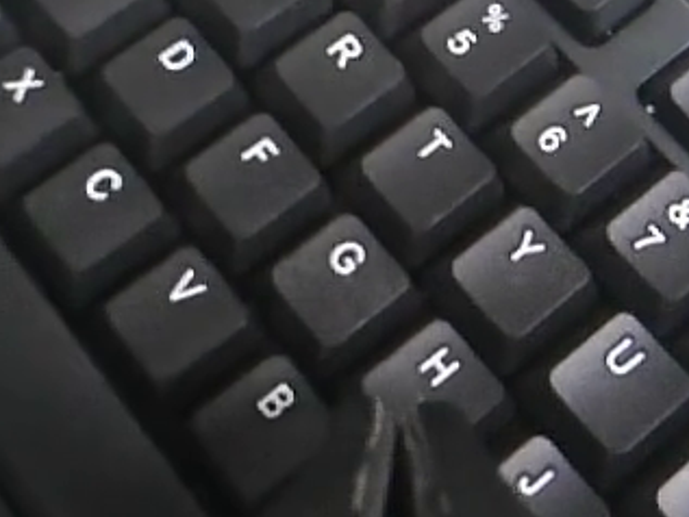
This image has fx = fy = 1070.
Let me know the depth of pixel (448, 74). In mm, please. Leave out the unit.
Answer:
148
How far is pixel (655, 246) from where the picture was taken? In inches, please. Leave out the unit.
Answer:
5.5
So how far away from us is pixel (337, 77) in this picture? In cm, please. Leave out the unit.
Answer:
14.8
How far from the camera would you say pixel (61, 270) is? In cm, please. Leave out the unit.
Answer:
14.1
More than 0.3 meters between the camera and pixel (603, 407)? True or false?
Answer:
False
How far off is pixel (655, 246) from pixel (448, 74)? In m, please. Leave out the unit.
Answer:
0.037
